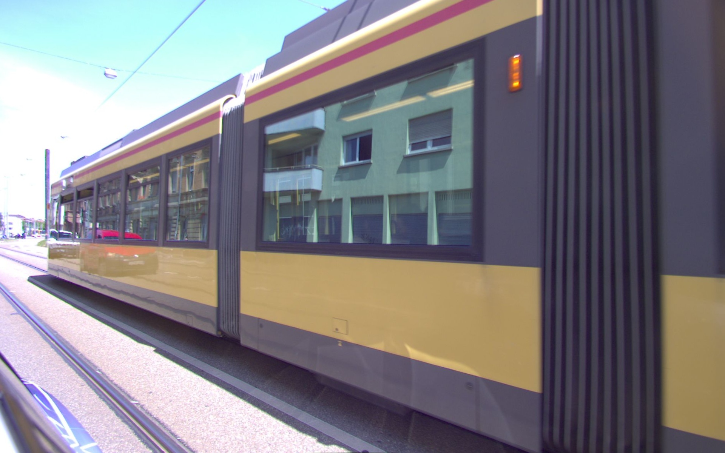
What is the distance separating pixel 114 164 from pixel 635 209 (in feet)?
25.7

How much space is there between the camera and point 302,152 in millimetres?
3298

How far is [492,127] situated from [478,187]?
2.15 meters

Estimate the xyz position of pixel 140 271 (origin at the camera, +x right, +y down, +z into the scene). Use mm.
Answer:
(-3344, 698, 5816)

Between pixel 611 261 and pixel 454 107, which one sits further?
pixel 454 107

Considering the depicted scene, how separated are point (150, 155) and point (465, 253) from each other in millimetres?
5248

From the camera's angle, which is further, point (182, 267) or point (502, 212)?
point (182, 267)

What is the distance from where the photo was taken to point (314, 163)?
10.5 feet

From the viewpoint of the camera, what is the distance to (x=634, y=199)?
1.69 metres

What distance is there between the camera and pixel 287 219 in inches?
132

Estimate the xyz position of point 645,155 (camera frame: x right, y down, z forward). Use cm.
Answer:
(128, -30, 167)

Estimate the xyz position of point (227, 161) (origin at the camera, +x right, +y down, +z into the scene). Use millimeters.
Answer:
(-1550, -740, 4514)

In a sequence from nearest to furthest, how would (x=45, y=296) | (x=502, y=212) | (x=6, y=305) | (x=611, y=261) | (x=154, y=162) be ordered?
(x=611, y=261), (x=502, y=212), (x=154, y=162), (x=6, y=305), (x=45, y=296)

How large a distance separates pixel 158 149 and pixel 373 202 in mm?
3494

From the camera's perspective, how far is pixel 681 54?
5.21 feet

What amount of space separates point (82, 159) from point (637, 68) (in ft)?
39.6

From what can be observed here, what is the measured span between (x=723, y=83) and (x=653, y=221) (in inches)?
23.1

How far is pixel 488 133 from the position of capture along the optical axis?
14.5ft

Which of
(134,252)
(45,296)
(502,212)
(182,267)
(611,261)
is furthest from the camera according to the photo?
(45,296)

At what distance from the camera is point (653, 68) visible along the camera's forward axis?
1.66 m

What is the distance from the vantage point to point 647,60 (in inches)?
65.9

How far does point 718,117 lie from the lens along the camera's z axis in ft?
5.06

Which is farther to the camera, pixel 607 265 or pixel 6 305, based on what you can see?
pixel 6 305
